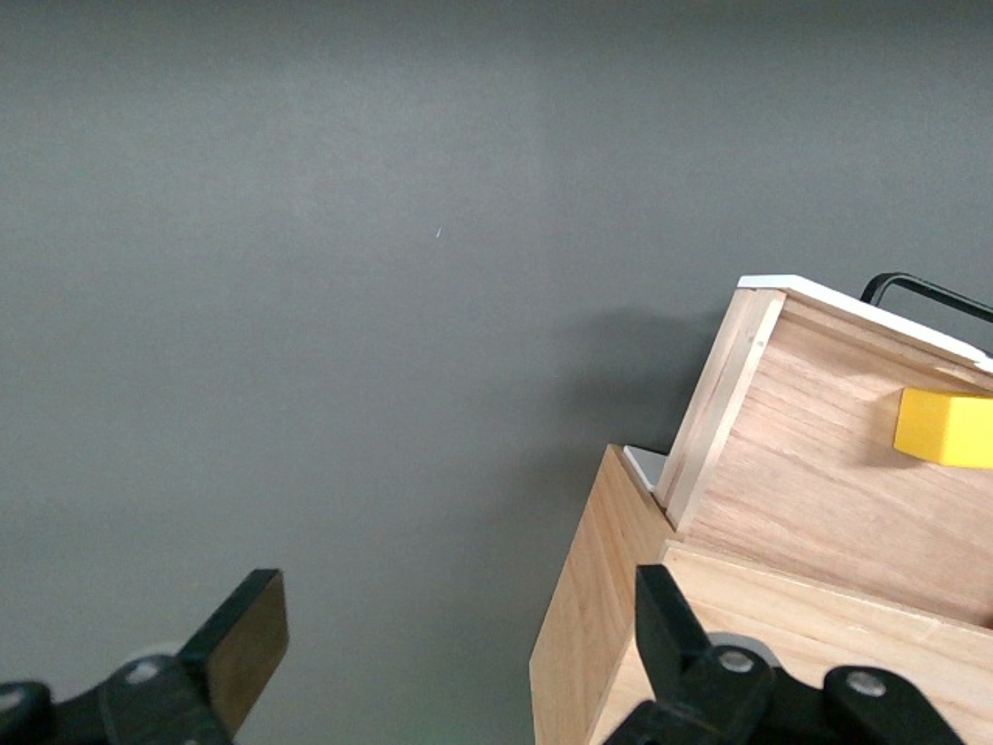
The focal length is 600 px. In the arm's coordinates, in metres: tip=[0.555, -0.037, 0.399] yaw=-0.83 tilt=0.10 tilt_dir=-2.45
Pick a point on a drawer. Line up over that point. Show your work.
Drawer: pixel (838, 436)
Going straight down, the gripper lands at: (492, 364)
Offset right in the image ≈ 0.268 m
Offset up in the image ≈ -0.042 m
Image right, in the arm's axes = (cos(yaw), sin(yaw)) = (cos(-0.83), sin(-0.83)) = (0.675, -0.738)
Image up, in the arm's axes = (-sin(yaw), cos(yaw)) = (0.738, 0.675)
Move = offset right * image right + offset up * image up = 0.268 * (0.675, -0.738) + (-0.042) * (0.738, 0.675) = (0.150, -0.226) m
New position = tip + move = (0.555, -0.037) + (0.150, -0.226) = (0.705, -0.263) m
Distance to move = sqrt(0.150^2 + (-0.226)^2) = 0.271 m
Lined up to begin with (within 0.02 m)? 0.271 >= 0.02, so no
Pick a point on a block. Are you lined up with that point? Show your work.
Block: pixel (945, 427)
Going straight down, the gripper lands at: (492, 364)
Offset right in the image ≈ 0.323 m
Offset up in the image ≈ -0.026 m
Image right, in the arm's axes = (cos(yaw), sin(yaw)) = (cos(-0.83), sin(-0.83)) = (0.675, -0.738)
Image up, in the arm's axes = (-sin(yaw), cos(yaw)) = (0.738, 0.675)
Move = offset right * image right + offset up * image up = 0.323 * (0.675, -0.738) + (-0.026) * (0.738, 0.675) = (0.199, -0.256) m
New position = tip + move = (0.555, -0.037) + (0.199, -0.256) = (0.754, -0.293) m
Distance to move = sqrt(0.199^2 + (-0.256)^2) = 0.324 m
Lined up (within 0.02 m)? 0.324 >= 0.02, so no
